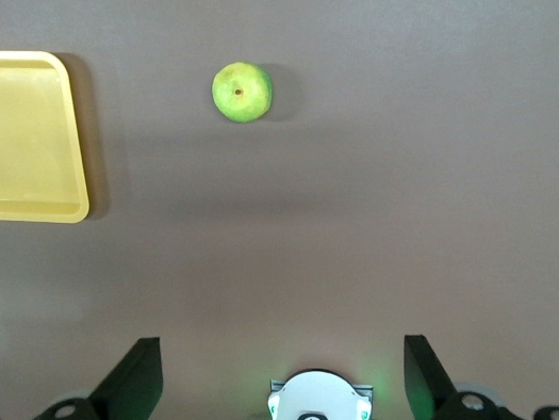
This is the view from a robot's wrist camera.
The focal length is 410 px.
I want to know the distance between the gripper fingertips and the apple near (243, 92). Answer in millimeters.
421mm.
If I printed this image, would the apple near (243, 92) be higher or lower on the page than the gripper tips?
Higher.
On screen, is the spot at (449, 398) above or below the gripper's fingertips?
Below.
